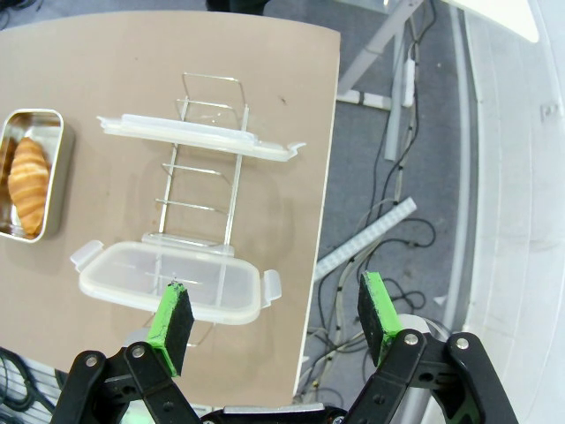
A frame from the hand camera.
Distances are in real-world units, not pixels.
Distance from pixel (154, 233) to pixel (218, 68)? It's about 26 centimetres.
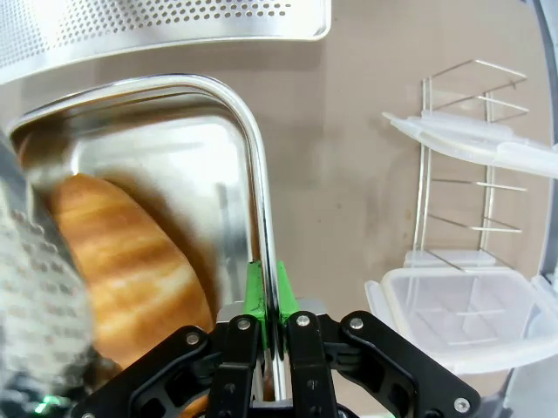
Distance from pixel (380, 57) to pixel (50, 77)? It's about 46 centimetres.
